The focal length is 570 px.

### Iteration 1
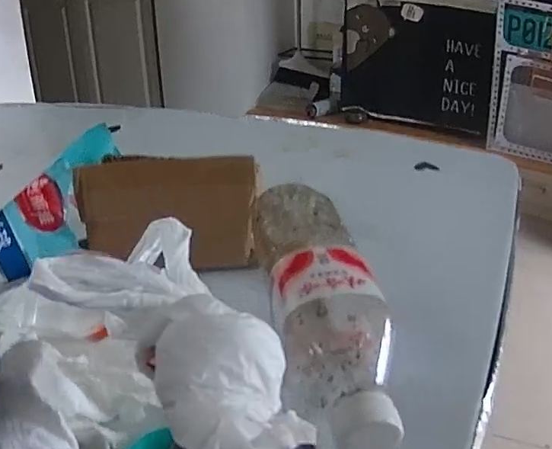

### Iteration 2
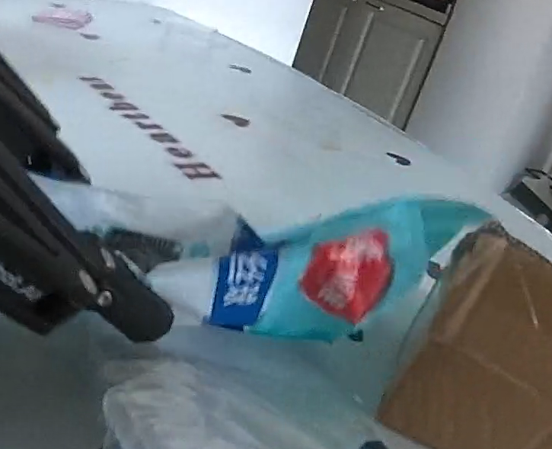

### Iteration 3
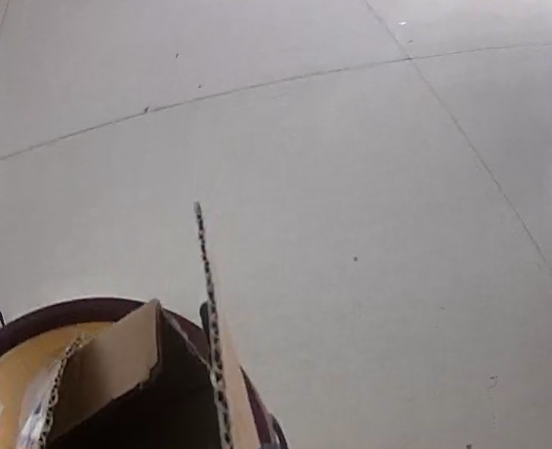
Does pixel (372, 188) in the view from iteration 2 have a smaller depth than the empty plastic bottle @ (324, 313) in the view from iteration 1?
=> No.
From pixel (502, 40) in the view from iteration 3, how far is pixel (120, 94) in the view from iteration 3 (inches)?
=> 28.1
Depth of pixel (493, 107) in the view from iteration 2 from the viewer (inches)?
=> 81.3
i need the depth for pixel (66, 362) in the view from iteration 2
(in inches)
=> 7.7
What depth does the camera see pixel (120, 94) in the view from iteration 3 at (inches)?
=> 37.9
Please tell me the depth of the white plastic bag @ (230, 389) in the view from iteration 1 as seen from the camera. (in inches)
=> 5.4
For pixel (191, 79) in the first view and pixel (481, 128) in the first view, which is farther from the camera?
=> pixel (191, 79) in the first view
